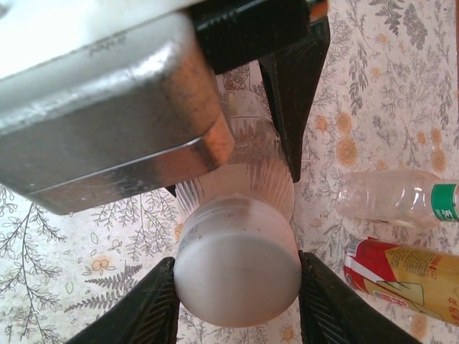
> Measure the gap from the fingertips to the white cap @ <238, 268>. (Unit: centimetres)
about 1.9 cm
